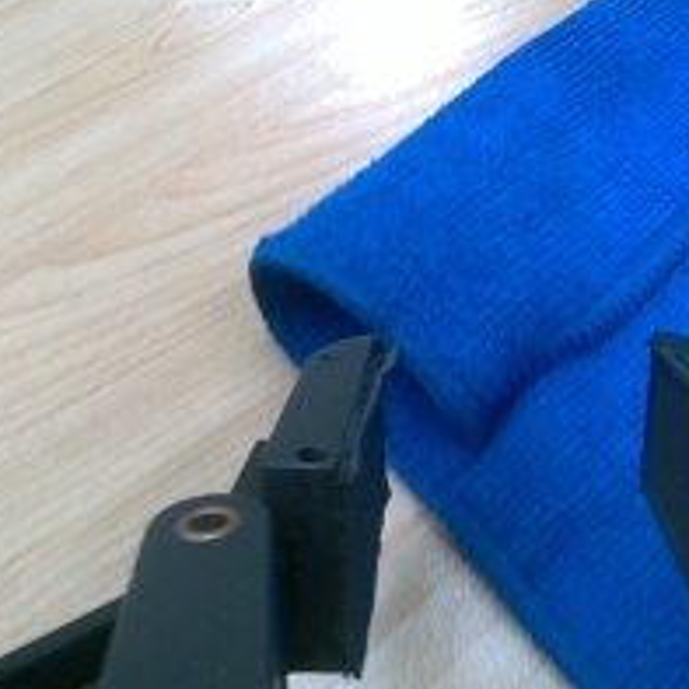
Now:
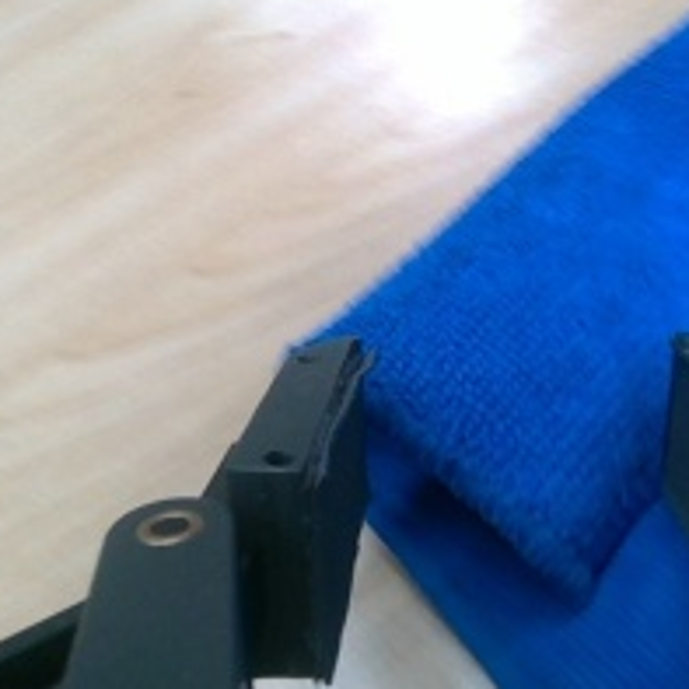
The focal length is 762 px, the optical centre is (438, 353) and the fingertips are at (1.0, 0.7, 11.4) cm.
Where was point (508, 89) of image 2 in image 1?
[445, 50]
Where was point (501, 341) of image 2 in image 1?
[437, 232]
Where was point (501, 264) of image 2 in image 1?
[441, 174]
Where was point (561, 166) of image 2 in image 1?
[497, 102]
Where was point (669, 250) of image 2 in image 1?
[576, 186]
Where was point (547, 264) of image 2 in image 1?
[478, 176]
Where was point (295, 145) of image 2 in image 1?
[257, 92]
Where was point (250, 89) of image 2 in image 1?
[215, 46]
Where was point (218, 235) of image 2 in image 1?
[187, 164]
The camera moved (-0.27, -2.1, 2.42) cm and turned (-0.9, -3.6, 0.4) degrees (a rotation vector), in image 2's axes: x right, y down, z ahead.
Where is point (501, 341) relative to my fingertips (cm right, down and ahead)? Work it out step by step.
In image 1: (437, 232)
Lens distortion: small
With the camera's turn undone = (437, 232) rotated by (0.9, 3.6, -0.4) degrees = (484, 219)
Disparity in y = 219 - 341 = -122 px
Pixels from centre = 219 - 353 = -134 px
Depth = (focal length · move down - pixels from centre · move ahead) / disparity = (762 · (-2.1) - (-134) · 2.42) / (-122) = (-1600.2 - (-324.28)) / (-122) = -1275.92 / (-122) = 10.5 cm
Right of the camera = (x - centre x) · depth / focal length = (501 - 438) · 10.5 / 762 = 0.9 cm
Down from the camera = (y - centre y) · depth / focal length = (341 - 353) · 10.5 / 762 = -0.2 cm
From the fingertips = (right, down, depth) - fingertips = (0.9, -0.2, 10.5) - (1.0, 0.7, 11.4) = (-0.1, -0.9, -0.9) cm
If I closed now, would that point be between the fingertips? maybe
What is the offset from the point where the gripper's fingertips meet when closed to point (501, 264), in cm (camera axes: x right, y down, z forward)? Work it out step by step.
In image 1: (441, 174)
Lens distortion: small
With the camera's turn undone = (441, 174) rotated by (0.9, 3.6, -0.4) degrees = (488, 161)
Disparity in y = 161 - 264 = -103 px
Pixels from centre = 161 - 353 = -192 px
Depth = (focal length · move down - pixels from centre · move ahead) / disparity = (762 · (-2.1) - (-192) · 2.42) / (-103) = (-1600.2 - (-464.64)) / (-103) = -1135.56 / (-103) = 11.0 cm
Right of the camera = (x - centre x) · depth / focal length = (501 - 438) · 11.0 / 762 = 0.9 cm
Down from the camera = (y - centre y) · depth / focal length = (264 - 353) · 11.0 / 762 = -1.3 cm
From the fingertips = (right, down, depth) - fingertips = (0.9, -1.3, 11.0) - (1.0, 0.7, 11.4) = (-0.1, -2.0, -0.4) cm
If I closed now, would that point be between the fingertips? no
